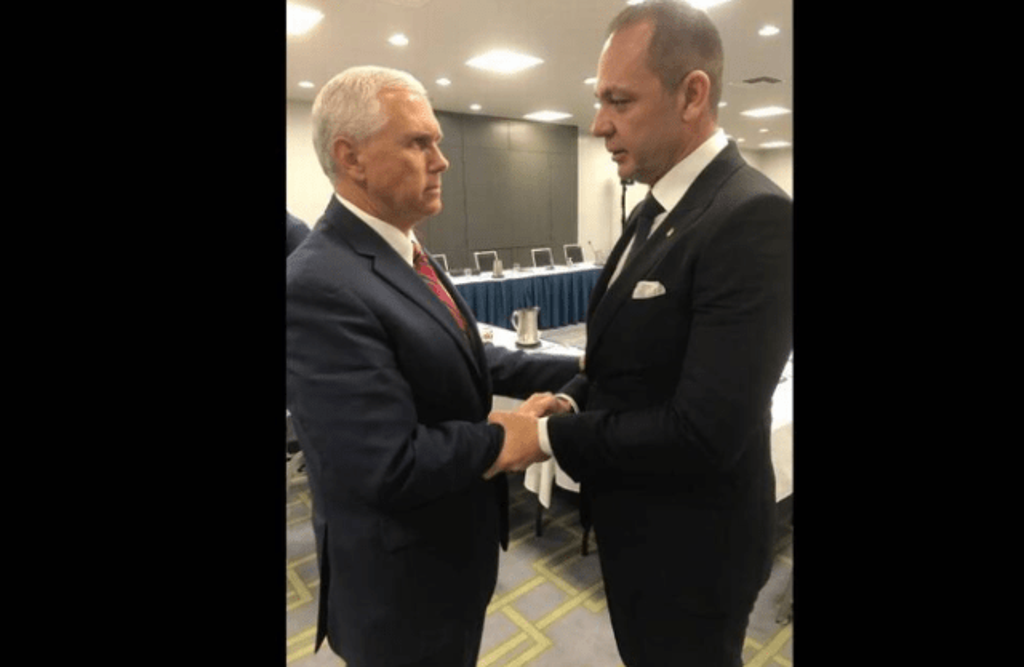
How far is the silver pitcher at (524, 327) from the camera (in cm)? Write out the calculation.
Opposite edges: (524, 307), (526, 349)
Physical span: about 25.1 cm
Span in the image = sqrt((526 - 524)^2 + (349 - 307)^2) = 42 px
Focal length: about 600 px
Depth = focal length * physical span / span in the image = 600 * 25.1 / 42 = 358.6 cm
